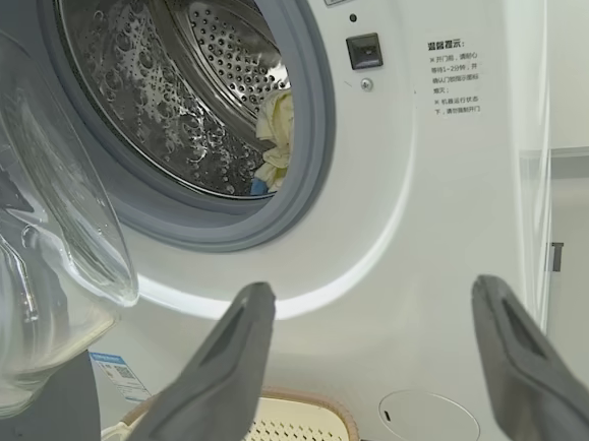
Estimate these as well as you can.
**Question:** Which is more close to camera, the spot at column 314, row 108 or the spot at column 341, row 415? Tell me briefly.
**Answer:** The spot at column 314, row 108 is the nearer one.

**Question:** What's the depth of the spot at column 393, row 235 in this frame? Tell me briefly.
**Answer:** 384 mm, roughly.

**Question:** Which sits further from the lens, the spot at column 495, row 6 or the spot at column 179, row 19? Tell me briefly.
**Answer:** The spot at column 179, row 19, by depth.

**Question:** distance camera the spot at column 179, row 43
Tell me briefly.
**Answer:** The camera is 719 mm from the spot at column 179, row 43.

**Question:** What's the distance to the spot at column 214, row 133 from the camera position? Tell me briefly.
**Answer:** Around 662 mm.

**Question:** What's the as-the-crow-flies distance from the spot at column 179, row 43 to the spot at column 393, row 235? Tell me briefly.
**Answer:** Around 480 mm, point to point.

